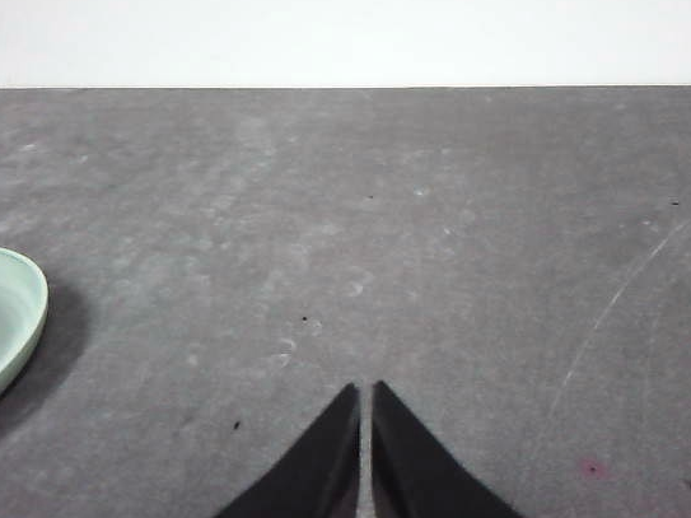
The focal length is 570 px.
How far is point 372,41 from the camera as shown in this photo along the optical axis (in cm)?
68.2

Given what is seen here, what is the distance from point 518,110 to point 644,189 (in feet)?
0.665

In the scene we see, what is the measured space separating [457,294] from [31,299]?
0.251 metres

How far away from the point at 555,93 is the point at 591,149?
16.3 cm

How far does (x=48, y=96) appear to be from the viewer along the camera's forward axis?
0.757 metres

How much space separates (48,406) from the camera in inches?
11.42

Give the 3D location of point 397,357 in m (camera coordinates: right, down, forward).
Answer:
(0.028, 0.052, 0.304)

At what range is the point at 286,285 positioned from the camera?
36.6cm

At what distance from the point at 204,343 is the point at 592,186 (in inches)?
12.80

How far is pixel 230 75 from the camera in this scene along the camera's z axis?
73.5cm

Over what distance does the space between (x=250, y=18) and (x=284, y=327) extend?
49.4 centimetres

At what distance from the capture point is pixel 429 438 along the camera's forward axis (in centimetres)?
9.5

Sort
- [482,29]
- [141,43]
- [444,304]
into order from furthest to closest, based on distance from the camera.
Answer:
1. [141,43]
2. [482,29]
3. [444,304]

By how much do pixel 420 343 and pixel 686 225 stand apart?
22.6cm

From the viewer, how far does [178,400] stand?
28.7 centimetres

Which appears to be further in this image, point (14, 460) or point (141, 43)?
point (141, 43)

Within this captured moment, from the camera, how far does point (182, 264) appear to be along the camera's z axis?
1.300 feet

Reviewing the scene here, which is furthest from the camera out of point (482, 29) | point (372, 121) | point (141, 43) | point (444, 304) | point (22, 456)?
point (141, 43)

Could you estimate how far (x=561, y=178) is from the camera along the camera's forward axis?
0.471 metres

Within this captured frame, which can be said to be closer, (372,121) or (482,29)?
(372,121)

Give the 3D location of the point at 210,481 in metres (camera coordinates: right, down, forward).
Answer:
(-0.057, 0.095, 0.246)

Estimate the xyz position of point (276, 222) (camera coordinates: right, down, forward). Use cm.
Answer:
(-5.2, -2.8, 43.9)
